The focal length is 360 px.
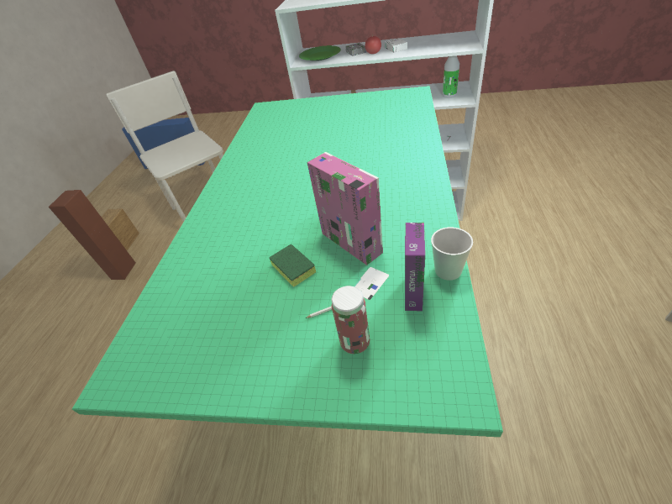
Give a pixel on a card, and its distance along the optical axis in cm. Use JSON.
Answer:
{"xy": [370, 282], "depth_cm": 84.9}

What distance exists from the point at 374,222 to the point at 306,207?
329mm

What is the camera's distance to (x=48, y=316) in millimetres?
2087

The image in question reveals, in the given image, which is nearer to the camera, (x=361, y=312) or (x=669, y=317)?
(x=361, y=312)

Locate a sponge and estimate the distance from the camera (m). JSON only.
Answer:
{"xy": [292, 265], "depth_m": 0.885}

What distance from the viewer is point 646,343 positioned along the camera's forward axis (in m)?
1.514

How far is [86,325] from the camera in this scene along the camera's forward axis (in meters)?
1.998

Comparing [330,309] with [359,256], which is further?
[359,256]

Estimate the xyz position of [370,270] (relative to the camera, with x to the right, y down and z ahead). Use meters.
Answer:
(0.082, 0.046, 0.875)

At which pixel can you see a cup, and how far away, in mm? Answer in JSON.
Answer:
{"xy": [450, 244], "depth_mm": 832}

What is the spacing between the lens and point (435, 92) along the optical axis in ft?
6.050

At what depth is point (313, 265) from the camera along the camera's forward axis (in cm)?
87.6

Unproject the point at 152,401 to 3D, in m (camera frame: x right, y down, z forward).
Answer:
(-0.359, 0.292, 0.711)

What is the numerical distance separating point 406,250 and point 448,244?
0.207 metres

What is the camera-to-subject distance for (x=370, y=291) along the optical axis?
2.726 feet

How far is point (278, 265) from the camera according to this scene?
89.2 centimetres

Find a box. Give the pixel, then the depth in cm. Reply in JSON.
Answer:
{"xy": [414, 265], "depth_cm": 67.8}

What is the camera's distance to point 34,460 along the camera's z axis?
150.8cm

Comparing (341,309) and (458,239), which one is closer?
(341,309)

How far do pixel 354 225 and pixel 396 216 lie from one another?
0.726 ft

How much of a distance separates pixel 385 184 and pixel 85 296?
2007mm
